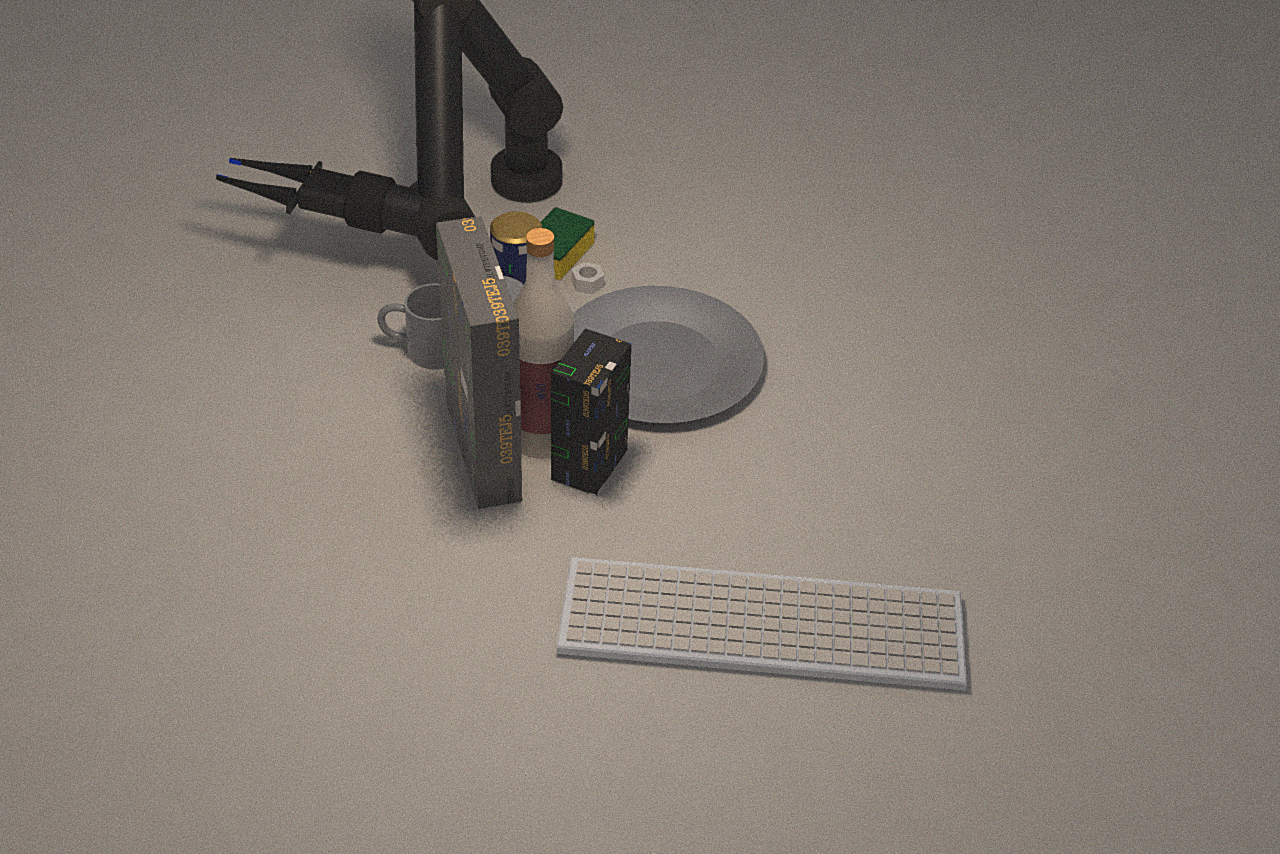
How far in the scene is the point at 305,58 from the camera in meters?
2.660

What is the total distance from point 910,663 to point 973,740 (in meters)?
0.104

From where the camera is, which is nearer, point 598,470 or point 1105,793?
point 1105,793

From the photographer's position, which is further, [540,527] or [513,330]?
[540,527]

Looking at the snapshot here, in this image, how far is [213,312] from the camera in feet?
7.254

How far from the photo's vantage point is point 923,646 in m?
1.829

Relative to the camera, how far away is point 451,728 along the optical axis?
174.9cm

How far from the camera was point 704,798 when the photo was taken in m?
1.698

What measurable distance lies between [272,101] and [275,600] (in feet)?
3.251

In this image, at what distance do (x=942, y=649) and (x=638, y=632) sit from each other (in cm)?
32.5

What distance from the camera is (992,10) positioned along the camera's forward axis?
2840 mm

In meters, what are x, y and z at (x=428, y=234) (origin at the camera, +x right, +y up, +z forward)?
(-0.266, 0.242, 2.154)

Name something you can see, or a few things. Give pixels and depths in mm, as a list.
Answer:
- nut [587, 278]: 2256 mm
- box [590, 411]: 1907 mm

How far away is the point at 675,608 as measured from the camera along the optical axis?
1.857 metres

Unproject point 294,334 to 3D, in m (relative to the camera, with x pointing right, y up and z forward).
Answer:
(-0.441, 0.118, 2.185)

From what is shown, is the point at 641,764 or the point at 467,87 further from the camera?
the point at 467,87

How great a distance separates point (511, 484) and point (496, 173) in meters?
0.611

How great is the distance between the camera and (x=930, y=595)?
1.879 meters
